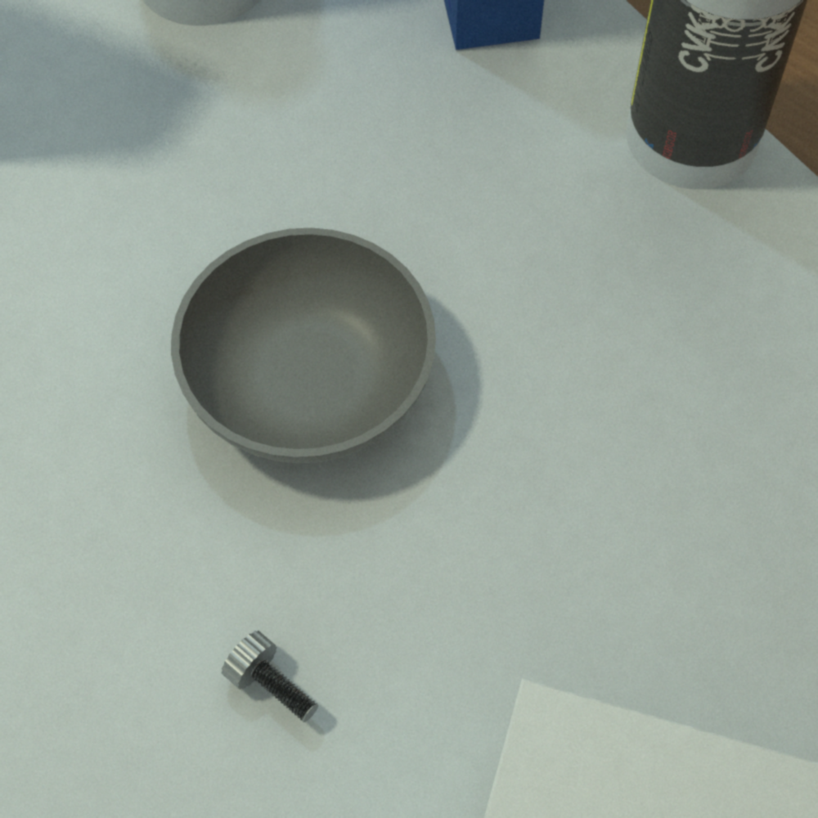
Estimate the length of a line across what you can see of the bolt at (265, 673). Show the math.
Physical size ≈ 3.4 cm
Edge pixels: (235, 647), (312, 714)
Size in pixels = sqrt((312 - 235)^2 + (714 - 647)^2) = 102 px
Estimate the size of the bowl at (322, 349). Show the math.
Physical size ≈ 9.5 cm
Edge pixels: (176, 313), (428, 376)
Size in pixels = sqrt((428 - 176)^2 + (376 - 313)^2) = 260 px
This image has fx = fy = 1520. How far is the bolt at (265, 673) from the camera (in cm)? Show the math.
Distance from the camera = focal length * physical size / size in pixels = 1520 * 3.4 / 102 = 50.7 cm
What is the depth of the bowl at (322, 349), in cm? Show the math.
Distance from the camera = focal length * physical size / size in pixels = 1520 * 9.5 / 260 = 55.5 cm
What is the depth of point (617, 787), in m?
0.458
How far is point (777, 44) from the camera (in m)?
0.548
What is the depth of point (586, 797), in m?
0.457
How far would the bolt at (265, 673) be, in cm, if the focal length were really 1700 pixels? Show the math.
Distance from the camera = focal length * physical size / size in pixels = 1700 * 3.4 / 102 = 56.7 cm
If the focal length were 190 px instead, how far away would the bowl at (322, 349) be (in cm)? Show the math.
Distance from the camera = focal length * physical size / size in pixels = 190 * 9.5 / 260 = 6.9 cm
